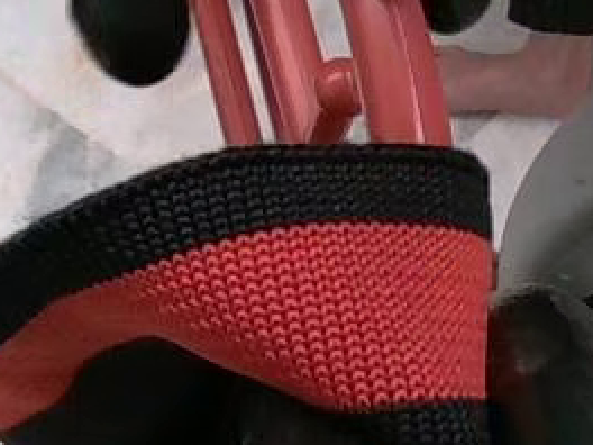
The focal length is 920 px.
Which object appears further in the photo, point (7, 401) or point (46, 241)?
point (7, 401)

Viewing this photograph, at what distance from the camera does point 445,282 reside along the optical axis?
67mm

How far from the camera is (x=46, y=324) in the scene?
0.074m

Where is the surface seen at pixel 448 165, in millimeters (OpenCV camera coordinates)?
(11, -4, 69)

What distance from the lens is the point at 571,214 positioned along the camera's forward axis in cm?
41.6

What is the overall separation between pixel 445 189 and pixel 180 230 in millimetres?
20

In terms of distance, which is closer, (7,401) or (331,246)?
(331,246)

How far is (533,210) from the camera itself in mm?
452

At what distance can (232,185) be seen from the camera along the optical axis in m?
0.064

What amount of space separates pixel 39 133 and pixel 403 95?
38.45 inches

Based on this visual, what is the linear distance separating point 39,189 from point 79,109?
0.328 ft

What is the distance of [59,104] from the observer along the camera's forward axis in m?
1.024

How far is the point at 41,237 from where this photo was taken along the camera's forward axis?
69 millimetres

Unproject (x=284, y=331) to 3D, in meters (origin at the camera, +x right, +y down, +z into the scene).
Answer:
(-0.001, 0.008, 0.063)

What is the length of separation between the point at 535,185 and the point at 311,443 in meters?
0.405

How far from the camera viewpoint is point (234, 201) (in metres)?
0.064

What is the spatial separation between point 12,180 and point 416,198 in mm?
978

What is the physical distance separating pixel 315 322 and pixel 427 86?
0.029 metres

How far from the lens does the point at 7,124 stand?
102.2cm

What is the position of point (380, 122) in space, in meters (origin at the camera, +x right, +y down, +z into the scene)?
(0.008, -0.009, 0.083)
